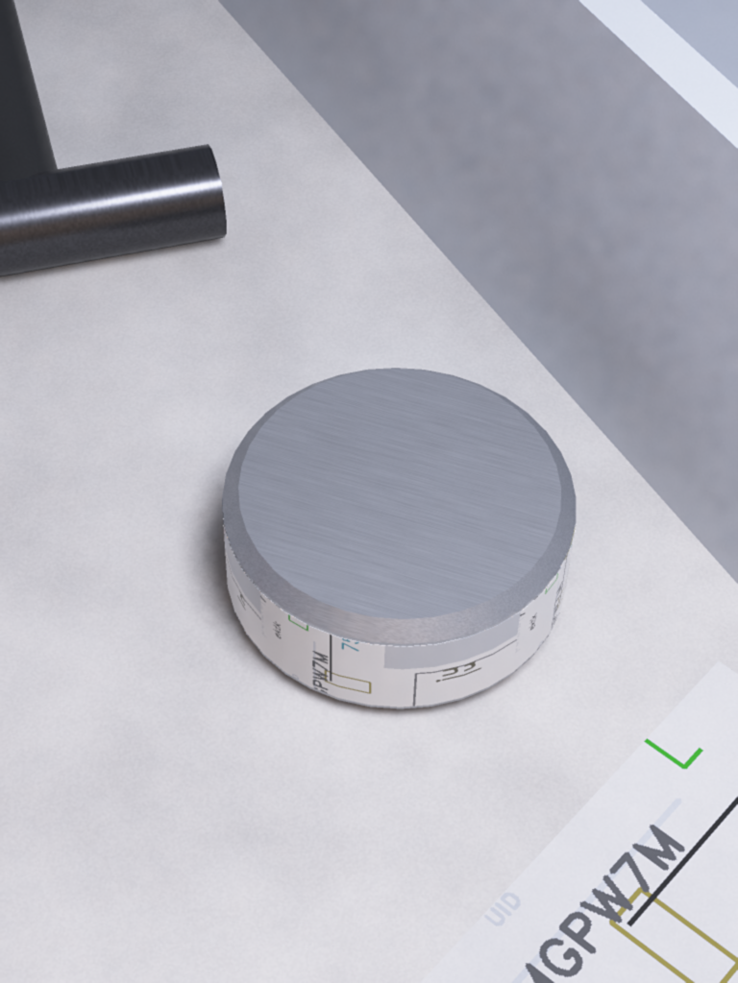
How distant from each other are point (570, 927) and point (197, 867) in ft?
0.277

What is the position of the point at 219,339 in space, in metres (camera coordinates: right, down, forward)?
(-0.041, -0.042, 0.547)

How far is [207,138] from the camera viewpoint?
0.600 meters

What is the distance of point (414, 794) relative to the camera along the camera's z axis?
0.457m

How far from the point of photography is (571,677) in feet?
1.569

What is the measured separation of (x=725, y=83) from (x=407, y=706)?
0.525ft

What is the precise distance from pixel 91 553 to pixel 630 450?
14.3 centimetres

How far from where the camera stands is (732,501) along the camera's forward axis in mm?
482

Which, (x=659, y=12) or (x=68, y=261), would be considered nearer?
(x=68, y=261)

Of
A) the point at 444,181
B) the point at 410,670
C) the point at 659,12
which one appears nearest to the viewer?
the point at 410,670

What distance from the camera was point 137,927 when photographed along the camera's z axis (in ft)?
1.425

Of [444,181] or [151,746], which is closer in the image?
[151,746]

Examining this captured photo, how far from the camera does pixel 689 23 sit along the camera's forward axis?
2.082 feet

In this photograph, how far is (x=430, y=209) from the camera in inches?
22.26

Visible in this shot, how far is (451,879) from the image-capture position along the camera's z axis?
17.45 inches

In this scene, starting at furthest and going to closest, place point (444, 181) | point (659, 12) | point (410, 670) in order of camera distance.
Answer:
point (659, 12), point (444, 181), point (410, 670)

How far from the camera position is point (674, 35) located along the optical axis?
17.49 inches

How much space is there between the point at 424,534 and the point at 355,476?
24mm

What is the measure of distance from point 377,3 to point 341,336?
92mm

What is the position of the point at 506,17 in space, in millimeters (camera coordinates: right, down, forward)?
(34, -116, 483)

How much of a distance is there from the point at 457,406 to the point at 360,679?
74 mm

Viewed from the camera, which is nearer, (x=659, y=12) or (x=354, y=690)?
(x=354, y=690)

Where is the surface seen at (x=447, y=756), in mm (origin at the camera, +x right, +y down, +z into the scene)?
(18, 62, 463)
